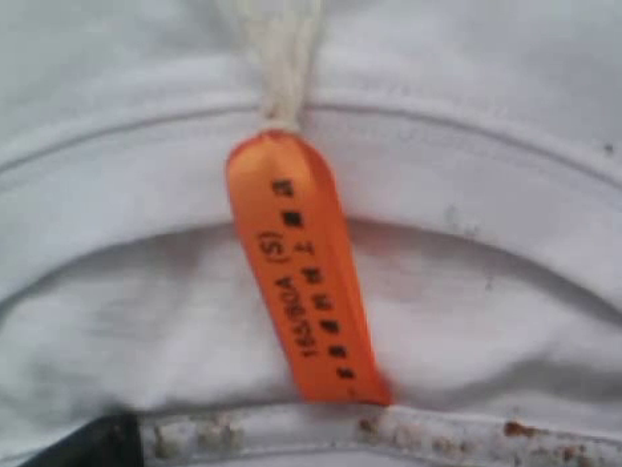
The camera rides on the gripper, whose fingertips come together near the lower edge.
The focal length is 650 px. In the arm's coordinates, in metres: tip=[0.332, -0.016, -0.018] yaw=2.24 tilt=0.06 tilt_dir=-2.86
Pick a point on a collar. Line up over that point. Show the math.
Collar: at (533, 186)
Going straight down, the gripper lands at: (406, 464)
Error right in the image: about 0.019 m
Error up in the image: about 0.051 m
Image right, in the arm's axes = (cos(yaw), sin(yaw)) = (cos(2.24), sin(2.24)) = (-0.620, 0.784)
Image up, in the arm's axes = (-sin(yaw), cos(yaw)) = (-0.784, -0.620)
Move = error right * image right + error up * image up = 0.019 * (-0.620, 0.784) + 0.051 * (-0.784, -0.620) = (-0.052, -0.017) m
New position = tip + move = (0.332, -0.016) + (-0.052, -0.017) = (0.280, -0.033) m
Length of the move = sqrt((-0.052)^2 + (-0.017)^2) = 0.055 m
Lined up before the move (within 0.02 m)? 0.055 >= 0.02, so no
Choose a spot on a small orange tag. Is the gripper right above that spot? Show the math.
Small orange tag: at (309, 280)
Going straight down, the gripper lands at: (406, 464)
Error right in the image: about -0.015 m
Error up in the image: about 0.040 m
Image right, in the arm's axes = (cos(yaw), sin(yaw)) = (cos(2.24), sin(2.24)) = (-0.620, 0.784)
Image up, in the arm's axes = (-sin(yaw), cos(yaw)) = (-0.784, -0.620)
Move = error right * image right + error up * image up = -0.015 * (-0.620, 0.784) + 0.040 * (-0.784, -0.620) = (-0.022, -0.037) m
New position = tip + move = (0.332, -0.016) + (-0.022, -0.037) = (0.310, -0.053) m
Length of the move = sqrt((-0.022)^2 + (-0.037)^2) = 0.043 m
Lined up (within 0.02 m)? 0.043 >= 0.02, so no
